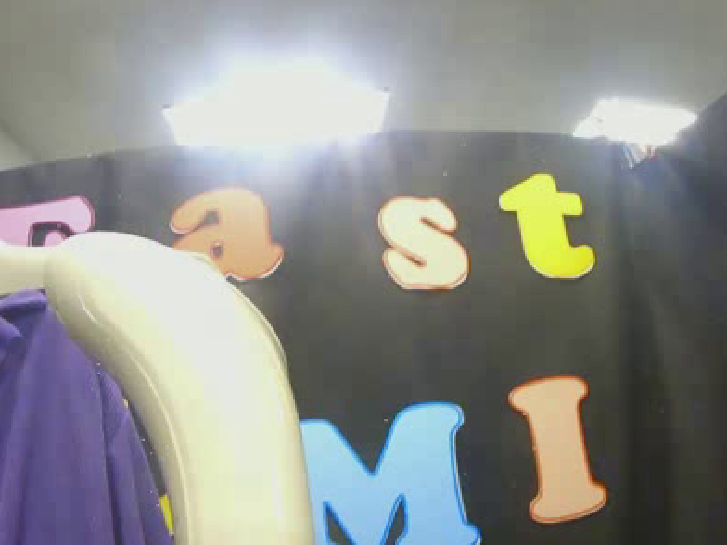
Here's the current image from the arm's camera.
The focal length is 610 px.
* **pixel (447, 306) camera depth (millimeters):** 1149
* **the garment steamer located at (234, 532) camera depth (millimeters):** 113
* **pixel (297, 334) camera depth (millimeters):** 1086
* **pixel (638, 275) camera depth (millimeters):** 1248
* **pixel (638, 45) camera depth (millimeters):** 2819
